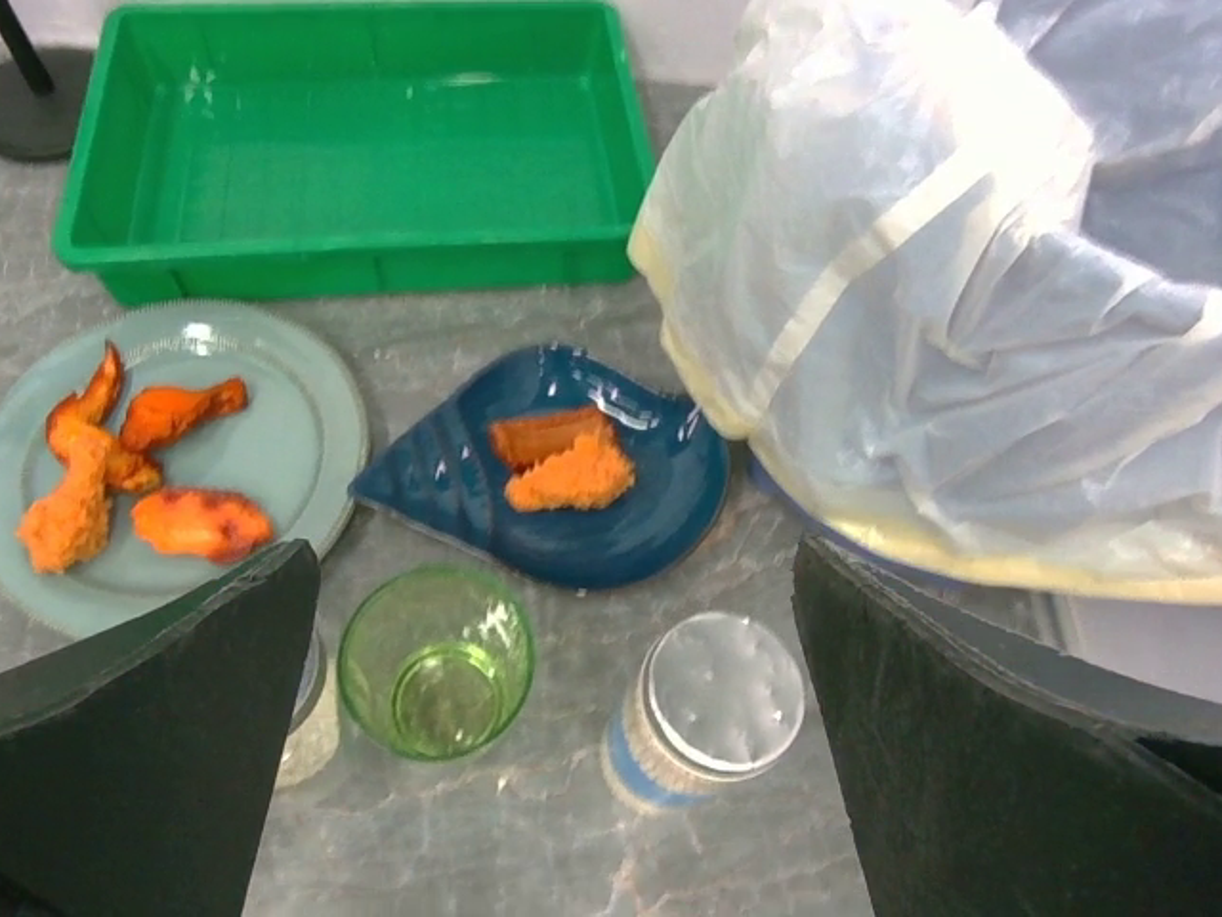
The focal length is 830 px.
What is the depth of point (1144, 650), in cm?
45.5
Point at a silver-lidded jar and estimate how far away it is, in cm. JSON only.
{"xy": [707, 721], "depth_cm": 28.8}
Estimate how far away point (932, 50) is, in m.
0.24
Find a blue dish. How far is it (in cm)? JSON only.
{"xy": [436, 478], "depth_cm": 47.2}
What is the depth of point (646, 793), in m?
0.36
